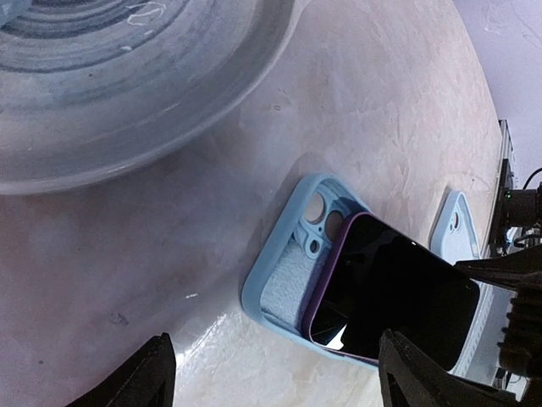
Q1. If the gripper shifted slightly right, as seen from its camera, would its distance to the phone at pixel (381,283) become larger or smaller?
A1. smaller

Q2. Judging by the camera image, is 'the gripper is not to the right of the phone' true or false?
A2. true

